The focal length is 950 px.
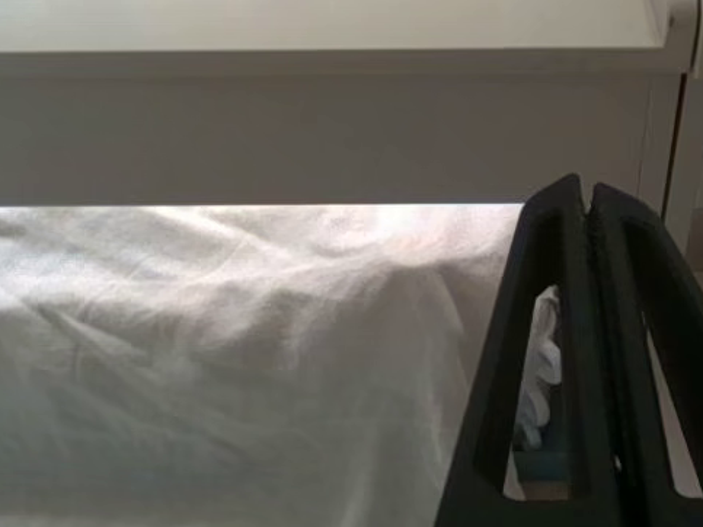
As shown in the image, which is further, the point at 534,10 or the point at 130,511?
the point at 130,511

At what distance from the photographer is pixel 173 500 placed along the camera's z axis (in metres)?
0.845

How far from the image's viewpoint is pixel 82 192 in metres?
0.538

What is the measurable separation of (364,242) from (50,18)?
0.326m

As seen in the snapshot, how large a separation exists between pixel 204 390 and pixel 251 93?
378 mm

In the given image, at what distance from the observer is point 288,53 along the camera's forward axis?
0.462 m

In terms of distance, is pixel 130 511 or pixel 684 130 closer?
pixel 684 130

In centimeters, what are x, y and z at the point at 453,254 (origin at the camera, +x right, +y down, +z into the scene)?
(8.2, -0.8, 74.3)

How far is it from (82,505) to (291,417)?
0.209 meters

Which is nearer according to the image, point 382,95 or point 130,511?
point 382,95

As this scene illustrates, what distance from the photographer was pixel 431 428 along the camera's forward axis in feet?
2.509

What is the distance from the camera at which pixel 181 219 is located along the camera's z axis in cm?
83.4

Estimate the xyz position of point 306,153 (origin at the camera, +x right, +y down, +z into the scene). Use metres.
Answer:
(-0.021, -0.057, 0.505)

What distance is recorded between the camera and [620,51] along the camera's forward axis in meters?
0.438

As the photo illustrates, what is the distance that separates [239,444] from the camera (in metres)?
0.816

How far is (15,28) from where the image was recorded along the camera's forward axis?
1.634 ft

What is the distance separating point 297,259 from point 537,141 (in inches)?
13.49

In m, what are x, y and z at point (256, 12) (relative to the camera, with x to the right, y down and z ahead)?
(-0.045, -0.126, 0.489)

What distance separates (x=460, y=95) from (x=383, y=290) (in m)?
0.298

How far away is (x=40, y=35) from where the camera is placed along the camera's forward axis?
0.489 metres

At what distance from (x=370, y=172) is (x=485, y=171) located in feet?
0.200
